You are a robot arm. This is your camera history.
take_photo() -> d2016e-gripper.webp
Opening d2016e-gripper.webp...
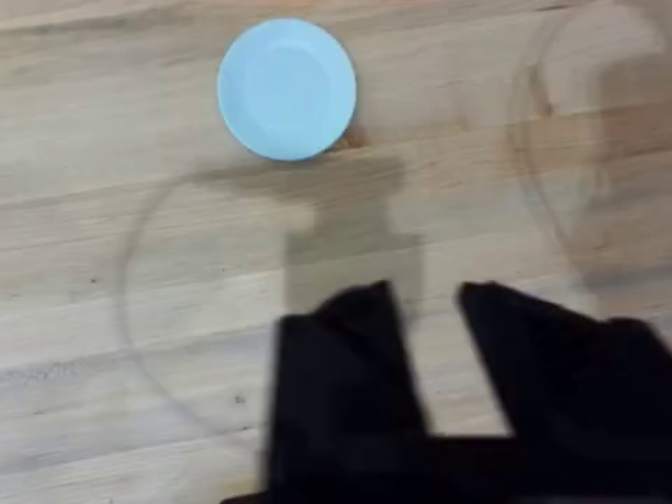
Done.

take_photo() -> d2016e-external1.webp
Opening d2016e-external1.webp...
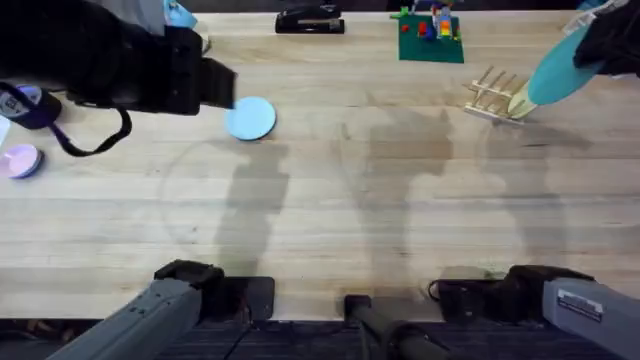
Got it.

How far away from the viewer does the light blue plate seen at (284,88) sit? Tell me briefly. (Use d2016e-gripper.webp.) Approximately 16.7 inches.
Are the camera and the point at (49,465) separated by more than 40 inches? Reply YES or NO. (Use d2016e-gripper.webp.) NO
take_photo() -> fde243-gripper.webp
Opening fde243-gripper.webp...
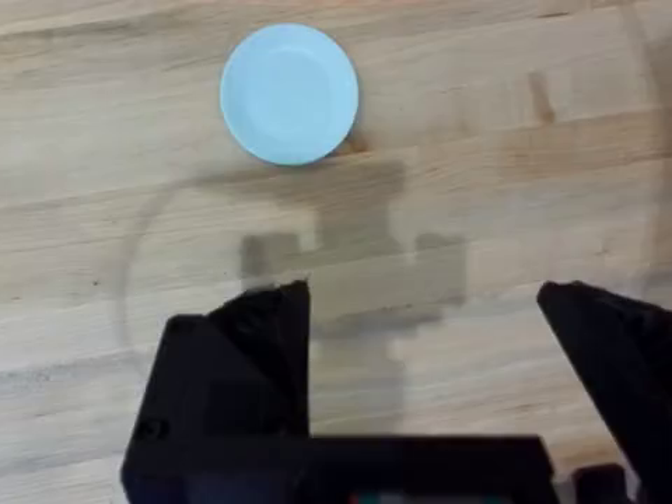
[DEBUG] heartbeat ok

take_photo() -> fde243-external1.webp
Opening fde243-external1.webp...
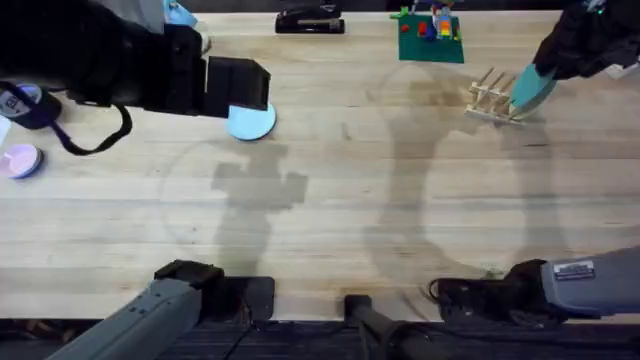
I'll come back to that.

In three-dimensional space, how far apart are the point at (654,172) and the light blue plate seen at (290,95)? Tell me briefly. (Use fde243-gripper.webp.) Best guess: 13.0 inches.
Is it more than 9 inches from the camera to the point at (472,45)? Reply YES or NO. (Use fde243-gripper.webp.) YES
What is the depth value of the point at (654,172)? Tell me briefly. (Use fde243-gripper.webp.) About 18.5 inches from the camera.
